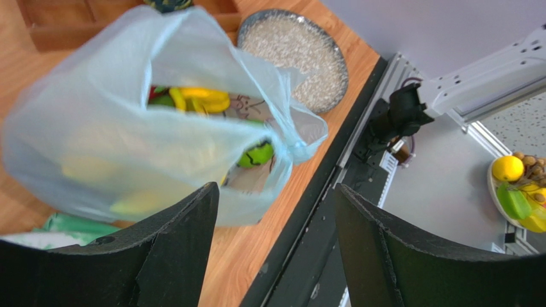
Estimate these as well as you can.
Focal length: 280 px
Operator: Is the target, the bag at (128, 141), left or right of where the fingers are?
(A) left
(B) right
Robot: (A)
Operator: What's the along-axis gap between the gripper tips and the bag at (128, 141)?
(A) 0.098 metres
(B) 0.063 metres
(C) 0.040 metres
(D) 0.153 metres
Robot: (A)
